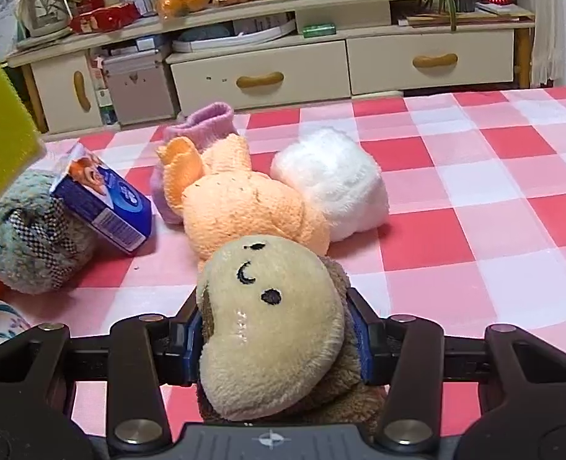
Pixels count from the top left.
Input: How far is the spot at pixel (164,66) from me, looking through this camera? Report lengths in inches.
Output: Approx. 52.6in
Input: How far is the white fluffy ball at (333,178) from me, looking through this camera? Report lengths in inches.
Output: Approx. 9.8in
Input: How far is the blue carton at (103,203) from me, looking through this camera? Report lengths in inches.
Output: Approx. 10.6in
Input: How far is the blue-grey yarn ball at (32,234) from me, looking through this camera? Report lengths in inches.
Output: Approx. 9.6in
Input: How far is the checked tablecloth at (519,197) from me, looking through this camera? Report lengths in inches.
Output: Approx. 10.9in
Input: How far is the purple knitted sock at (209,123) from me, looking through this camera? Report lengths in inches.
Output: Approx. 11.6in
